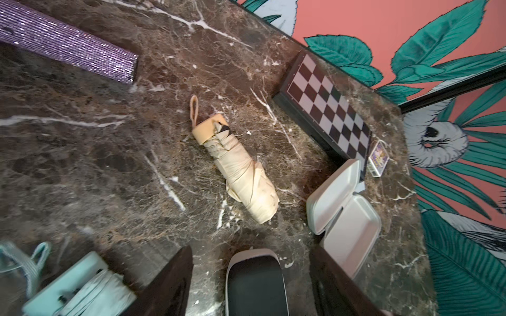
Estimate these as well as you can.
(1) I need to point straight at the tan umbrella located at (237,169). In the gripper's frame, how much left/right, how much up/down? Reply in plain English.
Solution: You'd move 0.6 in left and 1.6 in down.
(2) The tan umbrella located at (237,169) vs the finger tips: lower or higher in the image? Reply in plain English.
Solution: In the image, the tan umbrella located at (237,169) appears higher than the finger tips.
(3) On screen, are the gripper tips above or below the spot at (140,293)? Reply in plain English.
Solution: The gripper tips appear above the spot at (140,293) in the shot.
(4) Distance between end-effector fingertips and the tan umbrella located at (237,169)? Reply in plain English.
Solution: 6.0 in away.
